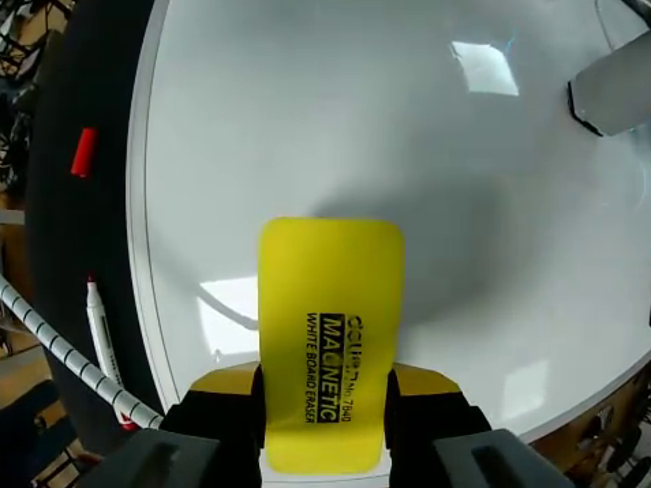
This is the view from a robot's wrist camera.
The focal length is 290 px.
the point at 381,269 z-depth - 0.09 meters.
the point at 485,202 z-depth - 0.15 meters.
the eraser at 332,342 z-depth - 0.09 meters.
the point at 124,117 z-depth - 0.16 meters.
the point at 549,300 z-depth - 0.15 meters.
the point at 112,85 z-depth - 0.16 meters.
